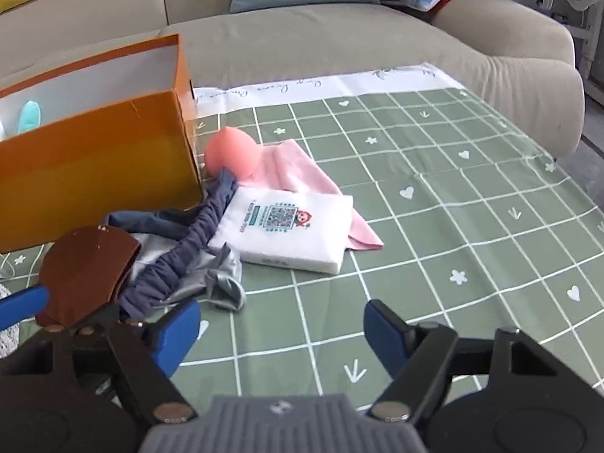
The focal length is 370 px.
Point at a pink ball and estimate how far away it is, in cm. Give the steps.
Position in the image: (232, 149)
Edges: (205, 148), (260, 158)
Span in the image = √((260 - 205)² + (158 - 148)²) = 56 px
Actual span ≈ 5.1 cm
Distance from the camera = focal length · actual span / span in the image = 370 · 5.1 / 56 = 33.7 cm
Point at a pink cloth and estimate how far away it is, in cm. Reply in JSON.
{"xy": [284, 167], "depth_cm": 34.4}
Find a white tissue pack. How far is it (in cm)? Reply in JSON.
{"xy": [287, 229], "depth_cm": 26.7}
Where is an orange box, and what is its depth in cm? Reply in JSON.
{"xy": [114, 140], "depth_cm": 25.9}
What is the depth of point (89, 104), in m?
0.421
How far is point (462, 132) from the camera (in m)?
0.389
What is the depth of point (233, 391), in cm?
19.9
